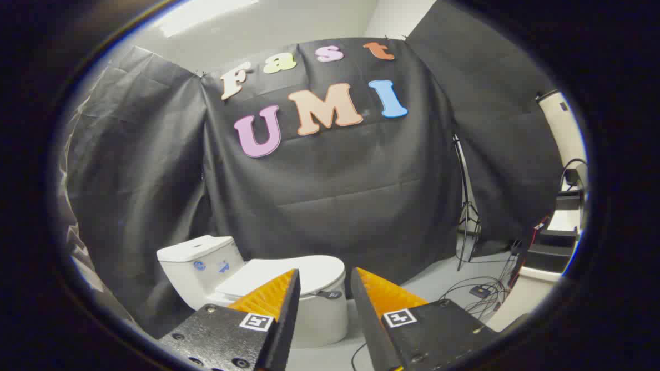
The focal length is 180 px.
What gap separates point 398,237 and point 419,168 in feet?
1.354

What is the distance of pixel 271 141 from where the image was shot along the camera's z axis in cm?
86.9

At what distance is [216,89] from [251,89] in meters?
0.355

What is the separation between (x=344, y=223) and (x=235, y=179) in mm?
633

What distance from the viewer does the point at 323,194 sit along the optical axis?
84.6 cm

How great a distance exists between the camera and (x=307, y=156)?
0.857m

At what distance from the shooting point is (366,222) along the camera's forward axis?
83.5 cm

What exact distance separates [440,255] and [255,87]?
170.9 centimetres

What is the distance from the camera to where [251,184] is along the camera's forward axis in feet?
2.846

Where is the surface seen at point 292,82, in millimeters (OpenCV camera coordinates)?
(-214, -697, 863)

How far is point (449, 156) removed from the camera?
0.863 metres

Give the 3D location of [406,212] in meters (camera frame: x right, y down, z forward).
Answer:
(0.378, 0.149, 0.824)

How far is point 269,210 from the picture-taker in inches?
33.93

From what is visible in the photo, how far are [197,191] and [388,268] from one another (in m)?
1.138

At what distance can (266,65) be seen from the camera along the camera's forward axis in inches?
34.79

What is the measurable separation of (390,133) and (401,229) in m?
0.559

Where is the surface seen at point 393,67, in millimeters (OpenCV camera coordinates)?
(398, -851, 824)

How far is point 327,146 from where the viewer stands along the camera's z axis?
0.853 m
